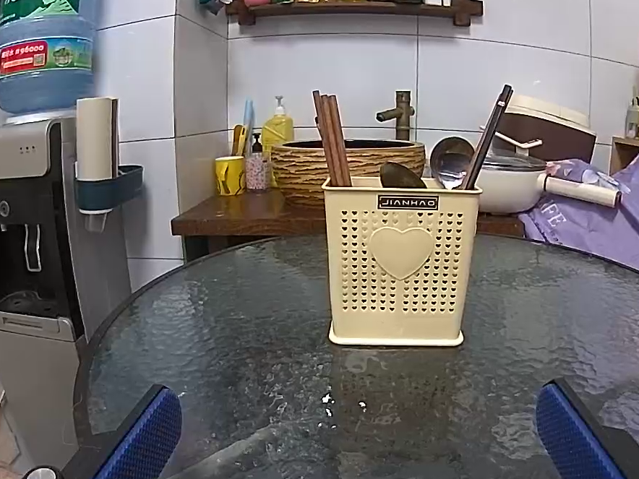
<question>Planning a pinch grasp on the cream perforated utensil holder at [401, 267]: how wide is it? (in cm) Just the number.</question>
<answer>13</answer>
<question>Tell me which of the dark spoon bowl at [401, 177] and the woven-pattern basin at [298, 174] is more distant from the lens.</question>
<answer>woven-pattern basin</answer>
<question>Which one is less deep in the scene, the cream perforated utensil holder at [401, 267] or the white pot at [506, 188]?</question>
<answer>cream perforated utensil holder</answer>
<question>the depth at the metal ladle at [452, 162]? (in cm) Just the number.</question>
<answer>43</answer>
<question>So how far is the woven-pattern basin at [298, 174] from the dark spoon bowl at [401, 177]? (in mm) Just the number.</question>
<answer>634</answer>
